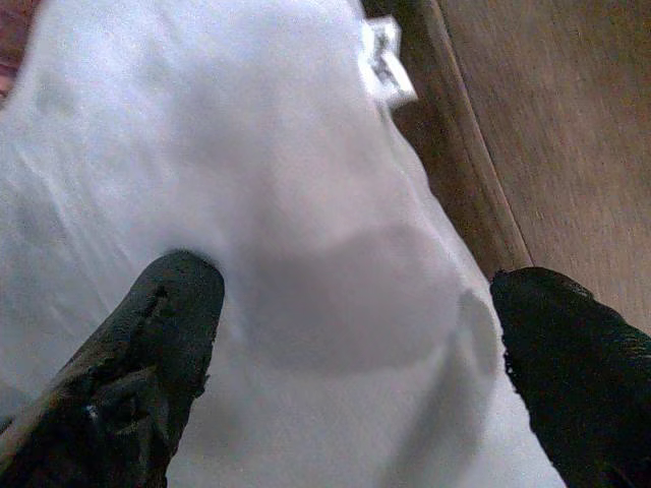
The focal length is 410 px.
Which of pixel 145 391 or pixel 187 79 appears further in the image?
pixel 187 79

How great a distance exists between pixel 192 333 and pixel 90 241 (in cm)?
4.4

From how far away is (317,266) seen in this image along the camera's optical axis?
0.106 meters

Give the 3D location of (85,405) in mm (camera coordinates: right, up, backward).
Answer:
(-31, -21, -53)

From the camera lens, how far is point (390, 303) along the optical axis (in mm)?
112

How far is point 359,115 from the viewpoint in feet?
0.343

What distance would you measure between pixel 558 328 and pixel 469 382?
4.5 centimetres

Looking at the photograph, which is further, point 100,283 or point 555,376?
point 100,283

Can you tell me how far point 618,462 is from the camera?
0.204 ft

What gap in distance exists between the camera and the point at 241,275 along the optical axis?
105 mm

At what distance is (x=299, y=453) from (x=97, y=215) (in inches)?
3.33

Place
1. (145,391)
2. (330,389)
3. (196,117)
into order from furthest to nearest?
(330,389) → (196,117) → (145,391)

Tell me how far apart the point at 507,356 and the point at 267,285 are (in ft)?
0.201

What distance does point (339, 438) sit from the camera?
4.63 inches

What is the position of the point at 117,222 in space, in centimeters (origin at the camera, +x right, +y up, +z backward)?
(-5.1, 0.5, -10.0)

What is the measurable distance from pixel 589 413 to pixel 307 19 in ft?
0.320

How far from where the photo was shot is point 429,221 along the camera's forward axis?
111 millimetres

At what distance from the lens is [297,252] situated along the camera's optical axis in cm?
10.5

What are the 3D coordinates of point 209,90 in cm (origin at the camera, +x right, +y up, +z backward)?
(-2.7, 3.4, -9.2)

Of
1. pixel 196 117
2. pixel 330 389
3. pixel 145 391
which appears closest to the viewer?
pixel 145 391

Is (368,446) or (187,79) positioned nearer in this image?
(187,79)

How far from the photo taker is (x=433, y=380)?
118 mm

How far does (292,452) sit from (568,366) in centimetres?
7.8
